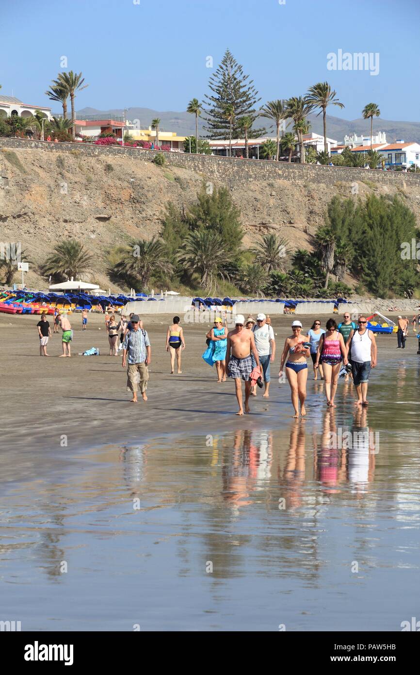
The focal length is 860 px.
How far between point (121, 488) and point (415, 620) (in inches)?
159

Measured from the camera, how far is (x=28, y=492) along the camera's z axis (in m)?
8.09

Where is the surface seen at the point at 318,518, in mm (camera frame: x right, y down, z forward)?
(889, 1480, 7043)

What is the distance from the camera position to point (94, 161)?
72562 mm

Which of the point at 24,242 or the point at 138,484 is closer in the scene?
the point at 138,484

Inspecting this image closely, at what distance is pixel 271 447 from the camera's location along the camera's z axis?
428 inches

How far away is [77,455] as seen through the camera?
10273 millimetres

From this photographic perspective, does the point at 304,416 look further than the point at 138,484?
Yes

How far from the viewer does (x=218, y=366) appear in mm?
19406

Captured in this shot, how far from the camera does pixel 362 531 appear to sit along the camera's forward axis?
261 inches

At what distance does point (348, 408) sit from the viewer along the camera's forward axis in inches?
598

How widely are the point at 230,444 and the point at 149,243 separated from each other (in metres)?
55.4

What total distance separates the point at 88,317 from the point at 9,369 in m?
27.9

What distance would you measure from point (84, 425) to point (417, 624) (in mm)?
8565

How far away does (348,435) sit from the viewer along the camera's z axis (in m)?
11.9

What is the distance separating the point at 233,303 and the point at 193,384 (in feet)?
147

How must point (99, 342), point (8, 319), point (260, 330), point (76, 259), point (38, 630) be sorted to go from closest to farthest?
1. point (38, 630)
2. point (260, 330)
3. point (99, 342)
4. point (8, 319)
5. point (76, 259)

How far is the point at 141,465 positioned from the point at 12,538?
3262 millimetres

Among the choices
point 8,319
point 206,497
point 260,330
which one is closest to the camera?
point 206,497

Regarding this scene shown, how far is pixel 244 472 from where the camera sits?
9.20m

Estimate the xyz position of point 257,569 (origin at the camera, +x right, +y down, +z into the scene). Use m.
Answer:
(0.31, 1.52, 5.65)

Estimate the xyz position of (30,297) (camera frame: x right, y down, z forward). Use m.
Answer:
(-10.68, -2.36, 51.41)

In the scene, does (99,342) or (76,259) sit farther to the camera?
(76,259)
